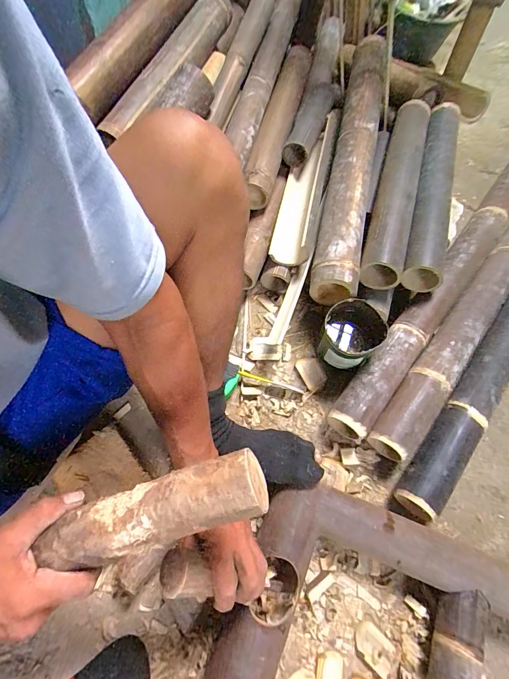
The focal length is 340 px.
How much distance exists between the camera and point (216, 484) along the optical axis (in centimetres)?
27.3

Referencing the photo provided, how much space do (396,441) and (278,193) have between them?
0.53 m

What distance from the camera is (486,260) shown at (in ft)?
2.26

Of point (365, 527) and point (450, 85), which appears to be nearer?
point (365, 527)

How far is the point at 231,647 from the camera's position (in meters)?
0.42

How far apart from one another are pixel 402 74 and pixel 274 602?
115.3 cm

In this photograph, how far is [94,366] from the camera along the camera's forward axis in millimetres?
386

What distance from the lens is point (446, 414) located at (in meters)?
0.58

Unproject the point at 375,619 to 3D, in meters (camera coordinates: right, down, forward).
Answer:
(0.175, 0.406, 0.490)

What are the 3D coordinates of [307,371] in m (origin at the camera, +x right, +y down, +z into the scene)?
(0.099, 0.060, 0.637)

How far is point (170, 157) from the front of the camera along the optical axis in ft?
0.98

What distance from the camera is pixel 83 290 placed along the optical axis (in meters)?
0.24

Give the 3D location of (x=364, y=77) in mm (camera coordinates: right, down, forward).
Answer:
(270, -642, 829)

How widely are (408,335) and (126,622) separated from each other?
2.056ft

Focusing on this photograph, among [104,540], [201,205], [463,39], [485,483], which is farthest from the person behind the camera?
[463,39]

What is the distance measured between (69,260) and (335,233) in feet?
1.60

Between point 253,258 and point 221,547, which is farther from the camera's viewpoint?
point 253,258

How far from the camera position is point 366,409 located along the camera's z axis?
21.46 inches

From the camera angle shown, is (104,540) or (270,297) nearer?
(104,540)

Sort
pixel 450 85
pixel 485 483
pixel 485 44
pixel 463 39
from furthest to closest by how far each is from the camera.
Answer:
1. pixel 485 44
2. pixel 463 39
3. pixel 450 85
4. pixel 485 483

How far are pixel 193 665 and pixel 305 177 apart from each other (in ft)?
2.85

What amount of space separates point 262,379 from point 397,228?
376mm

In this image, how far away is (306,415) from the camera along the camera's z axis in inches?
24.14
